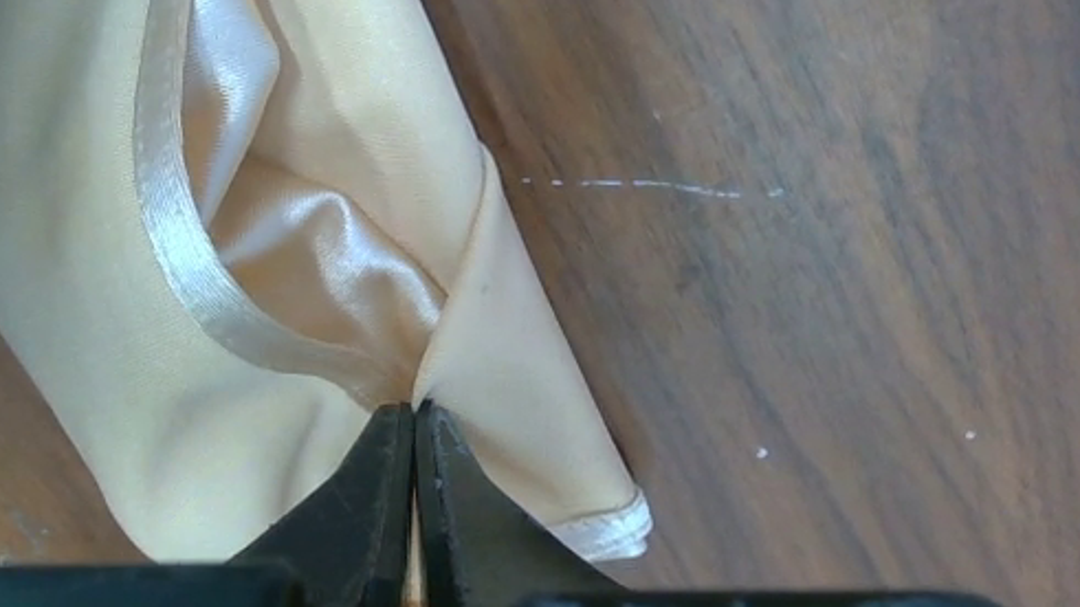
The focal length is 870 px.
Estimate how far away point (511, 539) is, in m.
0.087
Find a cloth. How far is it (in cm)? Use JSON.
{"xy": [168, 111], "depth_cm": 13.3}
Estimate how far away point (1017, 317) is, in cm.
15.2
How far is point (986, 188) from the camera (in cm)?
14.3
